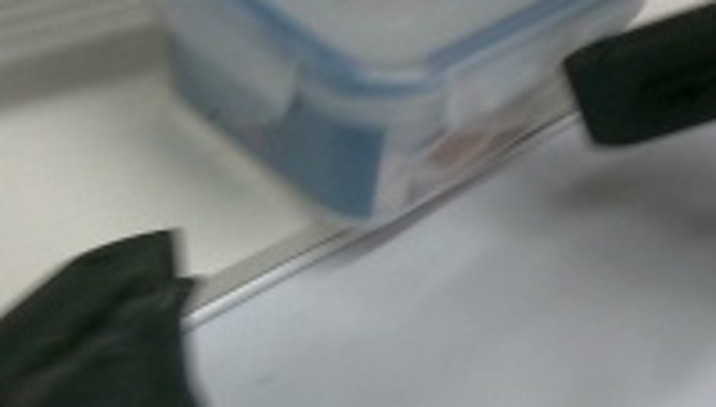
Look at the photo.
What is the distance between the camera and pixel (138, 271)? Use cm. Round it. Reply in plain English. From the viewpoint of this photo, pixel (138, 271) is 8 centimetres away.
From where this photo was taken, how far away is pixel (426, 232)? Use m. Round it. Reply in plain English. Pixel (426, 232) lies at roughly 0.22 metres from the camera.
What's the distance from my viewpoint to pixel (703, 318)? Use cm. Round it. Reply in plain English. Relative to the camera, pixel (703, 318) sits at a depth of 20 centimetres.
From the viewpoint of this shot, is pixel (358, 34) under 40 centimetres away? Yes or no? yes
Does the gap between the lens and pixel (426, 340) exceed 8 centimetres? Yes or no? yes
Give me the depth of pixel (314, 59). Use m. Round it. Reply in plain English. Looking through the camera, pixel (314, 59) is about 0.16 metres away.
